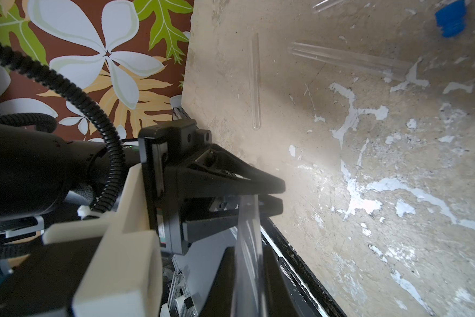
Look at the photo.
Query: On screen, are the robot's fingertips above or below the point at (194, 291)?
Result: above
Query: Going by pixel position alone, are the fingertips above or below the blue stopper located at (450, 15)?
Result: below
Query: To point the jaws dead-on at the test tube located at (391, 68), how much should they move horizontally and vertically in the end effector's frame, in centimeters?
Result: 14.2 centimeters to the right; 7.9 centimeters up
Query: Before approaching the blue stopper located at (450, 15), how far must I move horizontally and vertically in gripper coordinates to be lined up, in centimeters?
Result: 15.7 centimeters to the right; 11.5 centimeters up
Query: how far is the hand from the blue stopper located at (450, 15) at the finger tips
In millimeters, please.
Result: 223 millimeters
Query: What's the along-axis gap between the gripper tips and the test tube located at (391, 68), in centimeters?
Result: 13.4 centimeters
